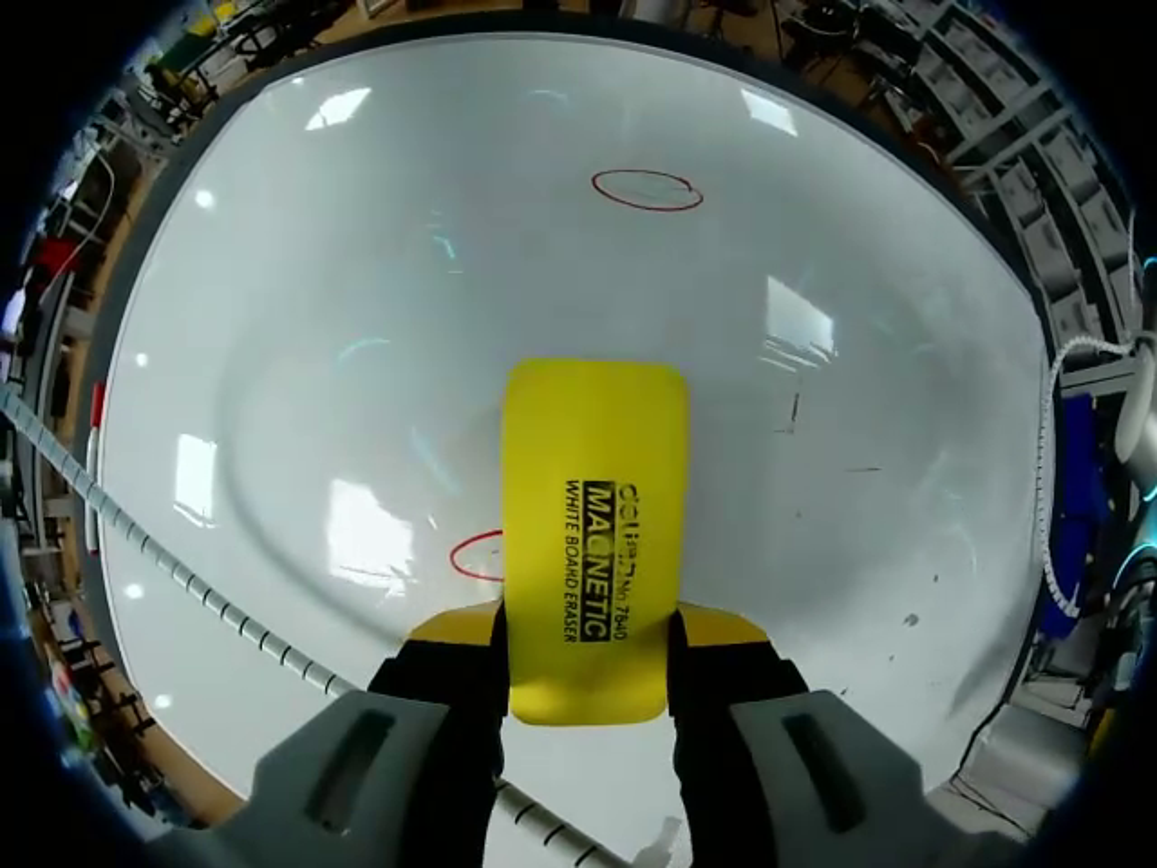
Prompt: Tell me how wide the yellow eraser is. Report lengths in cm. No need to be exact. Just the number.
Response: 4

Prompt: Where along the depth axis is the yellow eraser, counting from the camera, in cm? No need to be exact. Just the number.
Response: 9

